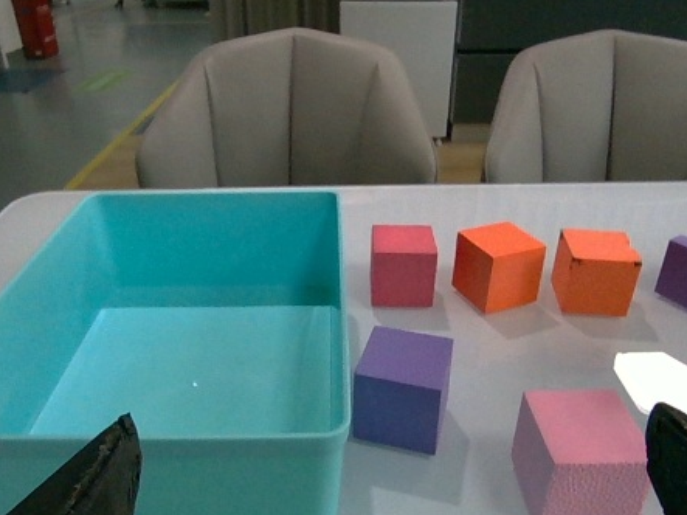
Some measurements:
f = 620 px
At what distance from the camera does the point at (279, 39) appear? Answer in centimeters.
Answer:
104.2 centimeters
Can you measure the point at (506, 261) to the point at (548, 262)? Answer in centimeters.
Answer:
13.3 centimeters
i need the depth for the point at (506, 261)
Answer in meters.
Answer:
0.556 meters
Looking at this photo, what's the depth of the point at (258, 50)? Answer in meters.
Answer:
1.029 meters
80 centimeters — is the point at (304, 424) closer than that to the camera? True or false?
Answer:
true
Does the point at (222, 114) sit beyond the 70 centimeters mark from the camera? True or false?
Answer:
true
